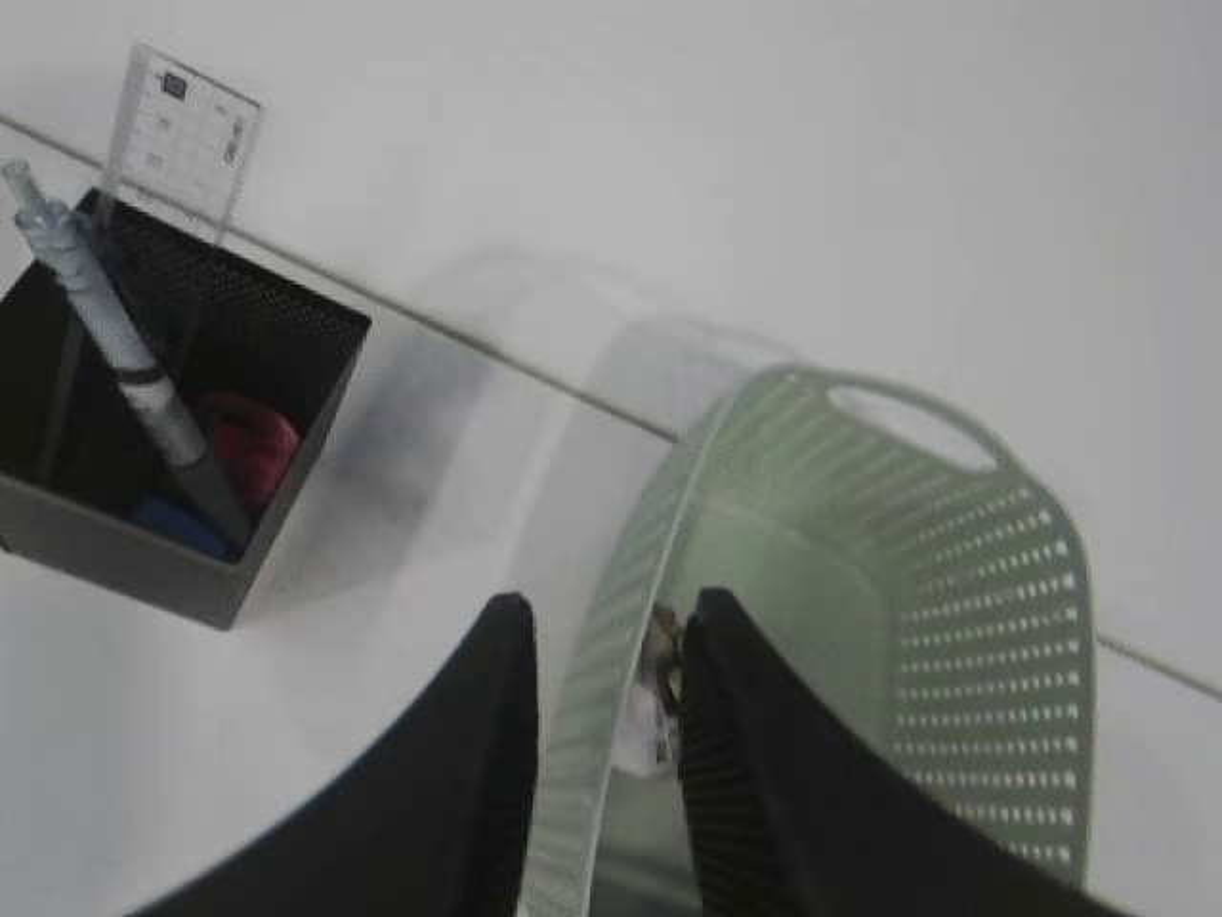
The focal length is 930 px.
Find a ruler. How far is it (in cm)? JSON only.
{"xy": [184, 144], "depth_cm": 21.4}
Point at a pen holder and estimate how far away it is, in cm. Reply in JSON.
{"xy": [52, 507], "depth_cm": 20.7}
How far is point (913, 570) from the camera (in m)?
0.375
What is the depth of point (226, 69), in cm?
36.9
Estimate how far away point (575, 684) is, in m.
0.297
